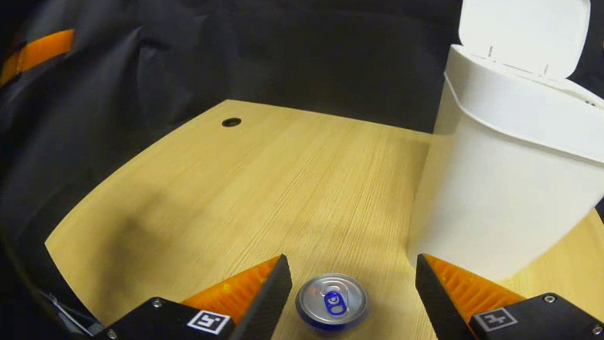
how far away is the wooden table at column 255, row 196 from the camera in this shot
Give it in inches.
16.6 in.
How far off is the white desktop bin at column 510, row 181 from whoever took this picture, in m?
0.141 m.
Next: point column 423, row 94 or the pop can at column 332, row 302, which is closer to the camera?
The pop can at column 332, row 302.
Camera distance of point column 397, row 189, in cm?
41.4 cm.
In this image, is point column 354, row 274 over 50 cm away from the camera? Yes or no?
No.
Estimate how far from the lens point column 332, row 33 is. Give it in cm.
45.5 cm.
